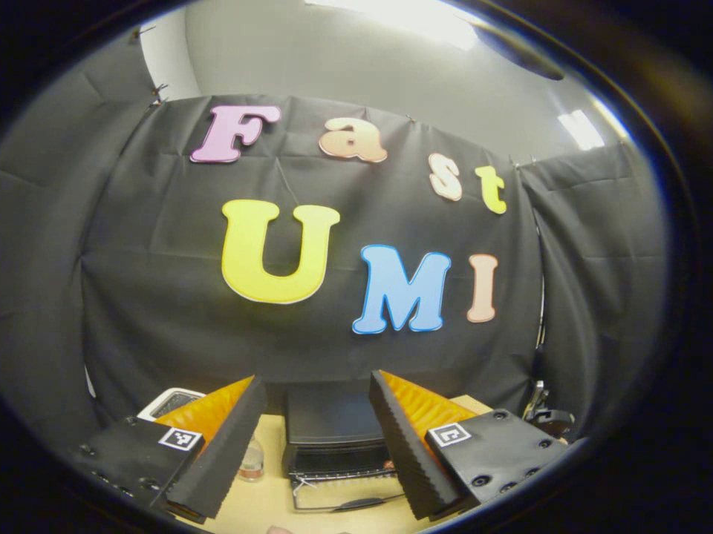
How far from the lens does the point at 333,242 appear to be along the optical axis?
2.406ft

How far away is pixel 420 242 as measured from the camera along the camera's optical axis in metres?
0.842

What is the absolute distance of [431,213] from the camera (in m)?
0.865

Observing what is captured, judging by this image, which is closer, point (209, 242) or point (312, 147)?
point (209, 242)

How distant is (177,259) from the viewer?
563 millimetres

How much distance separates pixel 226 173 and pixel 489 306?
1.190 metres

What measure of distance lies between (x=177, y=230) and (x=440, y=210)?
93.6cm

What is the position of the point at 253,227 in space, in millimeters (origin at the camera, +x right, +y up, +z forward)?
(-300, 137, 646)

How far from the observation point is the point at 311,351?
68.4 centimetres

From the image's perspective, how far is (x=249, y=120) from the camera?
0.670 meters

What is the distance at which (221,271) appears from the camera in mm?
609

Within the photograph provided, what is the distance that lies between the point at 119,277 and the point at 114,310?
0.136 m

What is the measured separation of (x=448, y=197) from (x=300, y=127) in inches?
25.92

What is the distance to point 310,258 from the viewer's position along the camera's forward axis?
688mm

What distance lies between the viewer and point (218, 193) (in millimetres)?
618

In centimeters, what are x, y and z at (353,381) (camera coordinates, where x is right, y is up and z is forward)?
(0.5, -44.0, 72.4)

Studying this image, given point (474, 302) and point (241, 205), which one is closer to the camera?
point (241, 205)

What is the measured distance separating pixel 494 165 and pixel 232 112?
1291 millimetres

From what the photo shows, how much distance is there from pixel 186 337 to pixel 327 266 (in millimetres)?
513

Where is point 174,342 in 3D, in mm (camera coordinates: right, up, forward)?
(-551, -270, 540)

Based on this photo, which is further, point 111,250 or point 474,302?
point 474,302
